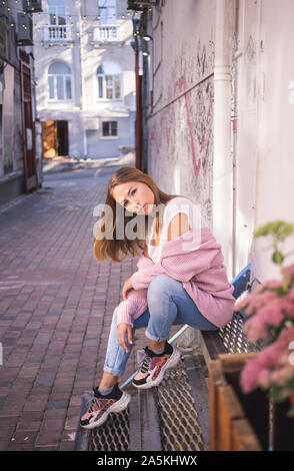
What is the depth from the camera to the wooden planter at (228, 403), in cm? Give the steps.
Opposite edges: (237, 353), (239, 450)
Physical size across the line of sight ≈ 31.1 cm
Size in pixels = √((239 - 237)² + (450 - 353)²) = 97 px
Focal length ≈ 500 px
Distance from the camera = focal length × physical size / size in pixels = 500 × 31.1 / 97 = 160.3 cm
